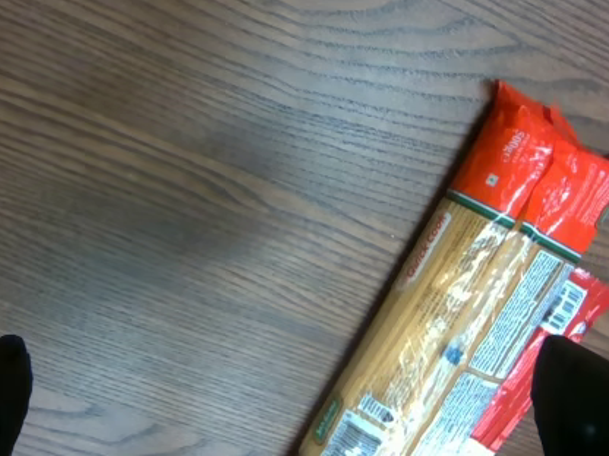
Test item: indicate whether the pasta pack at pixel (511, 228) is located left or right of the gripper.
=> right
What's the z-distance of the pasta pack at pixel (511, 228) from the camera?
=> 0.248 m
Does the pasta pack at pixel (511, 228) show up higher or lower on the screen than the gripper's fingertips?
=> higher
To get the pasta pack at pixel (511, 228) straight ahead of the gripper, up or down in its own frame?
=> down
